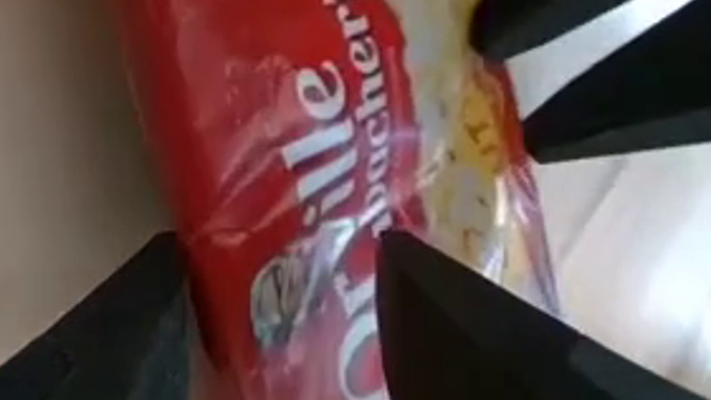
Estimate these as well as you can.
<question>What's the camera depth reading for the point at (704, 294) in cm?</question>
<answer>about 28.5 cm</answer>
<question>Depth of the point at (193, 282) from the viewer in cm?</question>
<answer>about 10.1 cm</answer>
<question>Tell me the distance between the camera and the point at (403, 18). (in cm)</question>
<answer>about 12.9 cm</answer>
<question>Find the depth of the point at (527, 34). (in cm)</question>
<answer>about 15.2 cm</answer>
<question>does the camera sit more than 8 cm from the point at (532, 26)
True or false?</question>
<answer>true</answer>
<question>Estimate depth: the point at (633, 62). (in cm)</question>
<answer>about 16.4 cm</answer>
<question>The point at (707, 24) is how far from the camera in cm?</question>
<answer>about 16.3 cm</answer>
